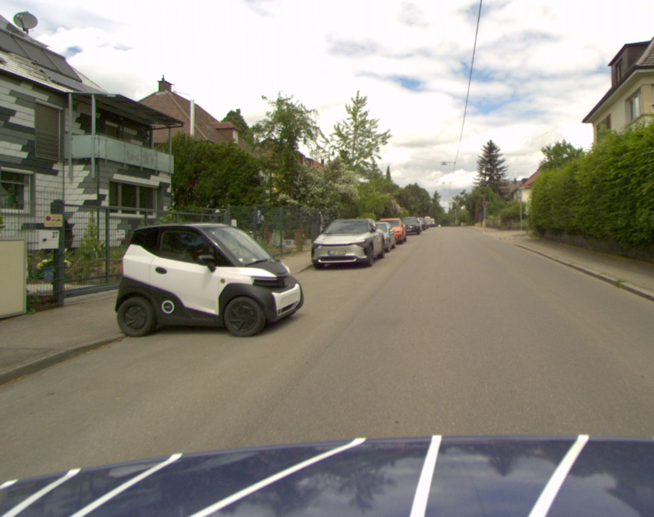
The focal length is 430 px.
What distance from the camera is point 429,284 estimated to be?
34.5ft

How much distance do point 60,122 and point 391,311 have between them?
18077mm

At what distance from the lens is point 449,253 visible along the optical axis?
19095mm

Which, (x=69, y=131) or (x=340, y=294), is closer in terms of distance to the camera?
(x=340, y=294)

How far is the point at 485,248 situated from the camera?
2136 cm

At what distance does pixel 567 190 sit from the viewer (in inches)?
589

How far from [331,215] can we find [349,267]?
9.90 metres

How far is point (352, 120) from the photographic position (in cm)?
3262

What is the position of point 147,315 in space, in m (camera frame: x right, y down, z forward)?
(-2.24, 0.72, 6.73)

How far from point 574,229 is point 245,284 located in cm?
1364

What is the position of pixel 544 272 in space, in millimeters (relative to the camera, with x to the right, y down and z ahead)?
(6426, 479, 11689)

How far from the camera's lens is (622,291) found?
26.0 feet

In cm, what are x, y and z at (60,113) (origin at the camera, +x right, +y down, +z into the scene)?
(-1017, -592, 2031)

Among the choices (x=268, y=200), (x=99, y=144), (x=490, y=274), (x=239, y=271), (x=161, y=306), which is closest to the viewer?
(x=161, y=306)

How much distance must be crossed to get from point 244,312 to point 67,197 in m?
16.9

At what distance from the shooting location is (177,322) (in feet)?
21.7

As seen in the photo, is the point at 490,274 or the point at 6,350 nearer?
the point at 6,350

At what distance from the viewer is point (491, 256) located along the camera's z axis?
657 inches

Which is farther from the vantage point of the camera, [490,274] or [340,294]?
[490,274]

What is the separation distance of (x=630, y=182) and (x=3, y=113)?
20.6 m

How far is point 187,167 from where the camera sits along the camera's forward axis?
26.8 metres

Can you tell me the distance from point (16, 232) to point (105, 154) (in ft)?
43.7

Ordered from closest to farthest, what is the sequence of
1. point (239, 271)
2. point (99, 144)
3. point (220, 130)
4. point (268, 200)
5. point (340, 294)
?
point (239, 271), point (340, 294), point (99, 144), point (268, 200), point (220, 130)
